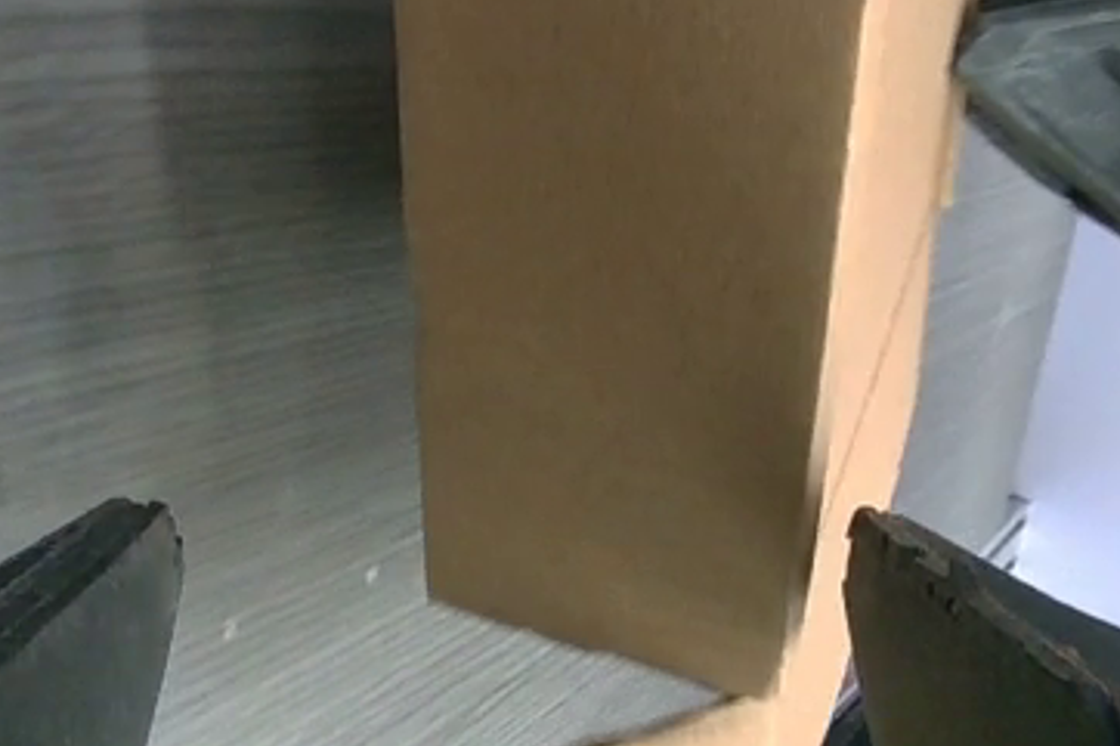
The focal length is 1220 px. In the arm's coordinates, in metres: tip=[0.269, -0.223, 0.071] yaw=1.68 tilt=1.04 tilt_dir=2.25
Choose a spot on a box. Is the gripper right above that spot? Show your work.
Box: pixel (679, 109)
Going straight down, the gripper lands at: (430, 499)
Offset right in the image ~ 0.007 m
Offset up in the image ~ 0.052 m
Image right, in the arm's axes = (cos(yaw), sin(yaw)) = (cos(1.68), sin(1.68)) = (-0.109, 0.994)
Image up, in the arm's axes = (-sin(yaw), cos(yaw)) = (-0.994, -0.109)
Move = offset right * image right + offset up * image up = 0.007 * (-0.109, 0.994) + 0.052 * (-0.994, -0.109) = (-0.052, 0.001) m
New position = tip + move = (0.269, -0.223) + (-0.052, 0.001) = (0.217, -0.222) m
Length of the move = sqrt((-0.052)**2 + 0.001**2) = 0.052 m
Lined up (within 0.02 m)? 0.052 >= 0.02, so no
